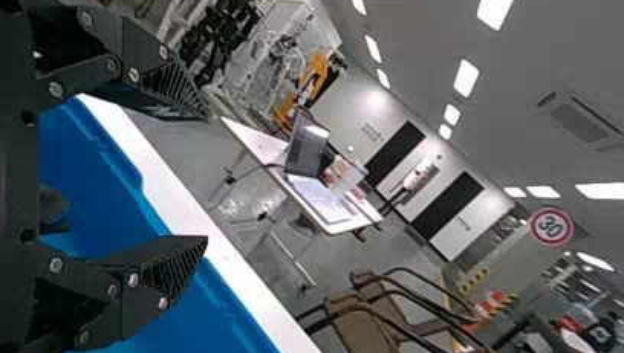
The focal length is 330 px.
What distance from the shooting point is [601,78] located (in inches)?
109.05

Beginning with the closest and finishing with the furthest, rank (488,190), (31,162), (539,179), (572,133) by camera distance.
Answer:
1. (31,162)
2. (572,133)
3. (539,179)
4. (488,190)

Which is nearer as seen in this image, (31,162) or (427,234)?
(31,162)

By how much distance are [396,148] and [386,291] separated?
6.93m

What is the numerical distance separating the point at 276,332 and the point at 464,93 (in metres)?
5.73

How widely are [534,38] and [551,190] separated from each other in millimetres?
4006

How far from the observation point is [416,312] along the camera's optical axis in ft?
13.87

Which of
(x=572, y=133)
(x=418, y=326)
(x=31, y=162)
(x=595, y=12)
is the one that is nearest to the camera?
(x=31, y=162)

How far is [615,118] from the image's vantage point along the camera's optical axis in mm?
3030

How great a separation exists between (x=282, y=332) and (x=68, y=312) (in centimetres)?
31.5

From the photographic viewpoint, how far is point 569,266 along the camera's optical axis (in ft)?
27.57

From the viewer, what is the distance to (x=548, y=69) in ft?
10.59

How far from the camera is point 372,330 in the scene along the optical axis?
1433 mm

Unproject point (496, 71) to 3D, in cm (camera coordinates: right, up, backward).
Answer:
(227.9, 130.6, -404.1)

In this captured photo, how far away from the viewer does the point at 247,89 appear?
5.37m

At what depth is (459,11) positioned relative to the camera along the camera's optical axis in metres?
3.61

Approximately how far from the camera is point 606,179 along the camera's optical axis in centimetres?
411.5

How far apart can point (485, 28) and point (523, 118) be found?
5.301 feet

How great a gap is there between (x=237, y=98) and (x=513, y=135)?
4400 mm

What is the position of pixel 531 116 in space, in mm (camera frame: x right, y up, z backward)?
(2879, 783, -4277)

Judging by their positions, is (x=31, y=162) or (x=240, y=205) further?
(x=240, y=205)

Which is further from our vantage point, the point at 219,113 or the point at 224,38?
the point at 219,113

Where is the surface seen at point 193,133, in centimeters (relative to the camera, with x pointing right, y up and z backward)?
(-106.5, 38.5, -299.9)
